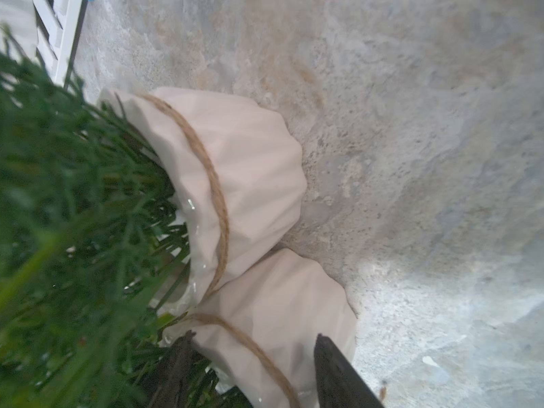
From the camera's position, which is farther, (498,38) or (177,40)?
(177,40)

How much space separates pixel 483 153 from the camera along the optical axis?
0.097 meters

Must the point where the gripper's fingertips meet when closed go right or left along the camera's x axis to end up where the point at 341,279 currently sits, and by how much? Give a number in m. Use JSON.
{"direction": "right", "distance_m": 0.049}

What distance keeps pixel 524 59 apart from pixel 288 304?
4.65 inches

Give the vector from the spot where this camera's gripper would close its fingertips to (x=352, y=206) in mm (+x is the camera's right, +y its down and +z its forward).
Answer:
(50, -53, 34)

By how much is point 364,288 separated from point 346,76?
105mm

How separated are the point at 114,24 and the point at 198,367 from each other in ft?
0.781

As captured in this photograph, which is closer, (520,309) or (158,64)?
(520,309)

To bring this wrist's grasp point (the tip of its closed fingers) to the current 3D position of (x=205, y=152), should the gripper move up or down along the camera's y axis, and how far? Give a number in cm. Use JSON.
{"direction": "up", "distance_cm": 7.2}

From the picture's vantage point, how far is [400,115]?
10.7 centimetres

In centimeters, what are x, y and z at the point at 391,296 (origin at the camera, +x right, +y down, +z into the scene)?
(6.4, 4.7, 12.9)

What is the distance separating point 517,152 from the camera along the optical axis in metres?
0.093

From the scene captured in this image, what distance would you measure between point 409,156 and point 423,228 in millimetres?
32

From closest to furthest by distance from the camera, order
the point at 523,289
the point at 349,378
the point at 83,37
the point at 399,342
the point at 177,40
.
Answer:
the point at 349,378
the point at 523,289
the point at 399,342
the point at 177,40
the point at 83,37

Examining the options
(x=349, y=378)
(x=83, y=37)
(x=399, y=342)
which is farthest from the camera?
(x=83, y=37)

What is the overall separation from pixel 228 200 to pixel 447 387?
14.9 cm

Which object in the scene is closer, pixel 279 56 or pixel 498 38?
pixel 498 38

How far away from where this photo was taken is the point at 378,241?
0.125 metres

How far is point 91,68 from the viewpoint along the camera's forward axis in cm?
20.9

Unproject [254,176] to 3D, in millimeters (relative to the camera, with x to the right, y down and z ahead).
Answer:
(-8, -10, 95)

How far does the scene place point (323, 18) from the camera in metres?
0.112

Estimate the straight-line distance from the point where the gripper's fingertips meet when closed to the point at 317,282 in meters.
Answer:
0.048

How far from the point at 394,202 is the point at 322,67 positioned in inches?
2.80

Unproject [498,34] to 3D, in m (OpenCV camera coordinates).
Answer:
(0.077, -0.054, 0.088)

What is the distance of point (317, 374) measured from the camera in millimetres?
89

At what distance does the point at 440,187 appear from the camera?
107 millimetres

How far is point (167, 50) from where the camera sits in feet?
0.531
